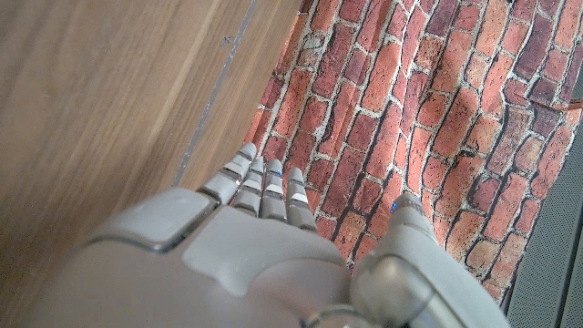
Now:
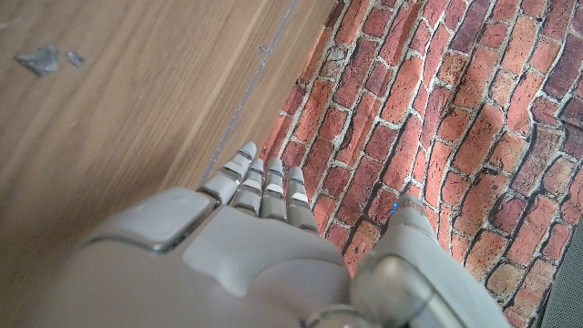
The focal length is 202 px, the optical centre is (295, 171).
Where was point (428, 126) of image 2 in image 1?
[408, 112]
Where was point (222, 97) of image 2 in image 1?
[184, 96]
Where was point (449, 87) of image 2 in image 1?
[426, 71]
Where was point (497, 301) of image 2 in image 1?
[477, 276]
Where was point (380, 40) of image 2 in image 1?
[357, 25]
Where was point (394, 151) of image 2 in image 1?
[376, 140]
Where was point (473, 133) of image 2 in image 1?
[450, 117]
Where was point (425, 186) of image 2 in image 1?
[407, 172]
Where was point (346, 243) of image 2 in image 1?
[333, 235]
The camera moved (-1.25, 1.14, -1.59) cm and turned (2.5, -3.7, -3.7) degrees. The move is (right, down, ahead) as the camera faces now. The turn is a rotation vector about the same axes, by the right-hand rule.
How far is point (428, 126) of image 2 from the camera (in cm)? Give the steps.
In image 1: (408, 112)
Lens distortion: small
Without the rotation = (408, 112) rotated by (-2.5, 3.7, 3.7) degrees = (428, 127)
Disparity in y = 127 − 126 = 1 px, too small to triangulate
Estimated depth ≈ 58.3 cm
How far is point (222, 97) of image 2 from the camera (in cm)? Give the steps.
In image 1: (184, 96)
Lens distortion: small, but non-square pixels can throw off triangulation
Estimated depth ≈ 24.8 cm
